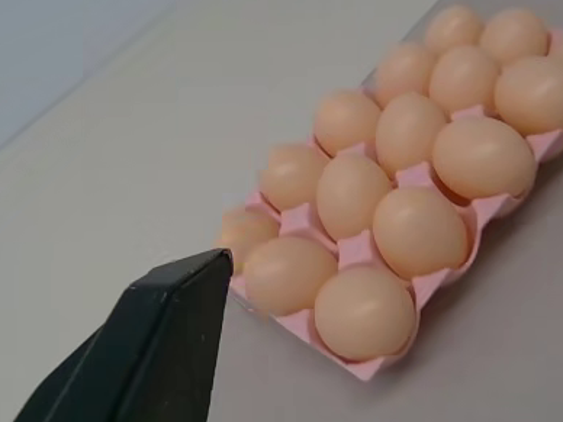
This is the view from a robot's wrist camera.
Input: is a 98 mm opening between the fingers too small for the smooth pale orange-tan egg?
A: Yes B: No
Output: B
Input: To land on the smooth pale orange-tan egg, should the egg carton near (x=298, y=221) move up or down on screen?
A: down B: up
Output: A
